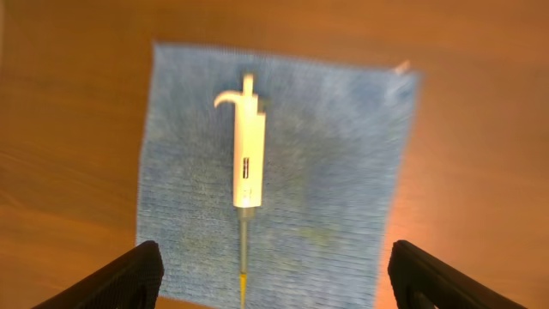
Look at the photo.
### How far ahead of your fingertips is the cloth at 343,172, counting only the way the gripper faces? Answer "unknown" if you can't see it.
About 0.195 m.

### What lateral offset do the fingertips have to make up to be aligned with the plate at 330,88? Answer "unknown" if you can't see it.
unknown

### How far is the pipette in front of your fingers, counting only the gripper's forward direction? Answer "unknown" if you can't see it.
About 0.180 m.

